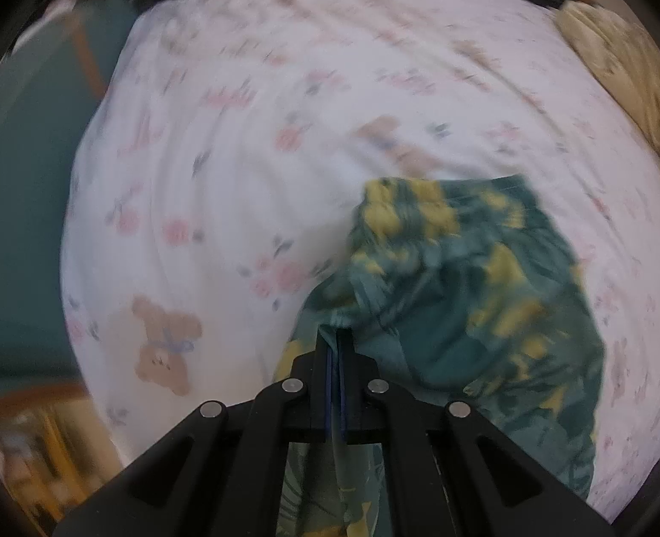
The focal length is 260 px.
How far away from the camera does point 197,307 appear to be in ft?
0.456

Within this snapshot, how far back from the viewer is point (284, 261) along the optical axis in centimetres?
14.5

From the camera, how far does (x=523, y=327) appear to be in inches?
4.21

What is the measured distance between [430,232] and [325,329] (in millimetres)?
72

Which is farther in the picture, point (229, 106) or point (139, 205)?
point (229, 106)

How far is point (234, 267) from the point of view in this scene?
14.4 centimetres

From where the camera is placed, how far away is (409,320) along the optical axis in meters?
0.115

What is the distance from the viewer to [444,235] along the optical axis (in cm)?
12.6

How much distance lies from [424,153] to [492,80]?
157 mm

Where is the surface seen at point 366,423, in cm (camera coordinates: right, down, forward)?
(1.1, 4.5, 6.6)

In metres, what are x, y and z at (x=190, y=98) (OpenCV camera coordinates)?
(-0.121, -0.148, 0.169)

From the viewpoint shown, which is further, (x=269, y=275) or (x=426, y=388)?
(x=269, y=275)

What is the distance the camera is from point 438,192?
0.136 meters

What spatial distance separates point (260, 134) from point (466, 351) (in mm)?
181

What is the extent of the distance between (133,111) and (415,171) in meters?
0.263

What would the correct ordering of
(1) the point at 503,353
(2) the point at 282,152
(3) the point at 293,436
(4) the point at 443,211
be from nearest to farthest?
(3) the point at 293,436 → (1) the point at 503,353 → (4) the point at 443,211 → (2) the point at 282,152

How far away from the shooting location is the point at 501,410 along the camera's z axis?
0.109m

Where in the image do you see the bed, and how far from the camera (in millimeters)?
(254, 134), 160 millimeters
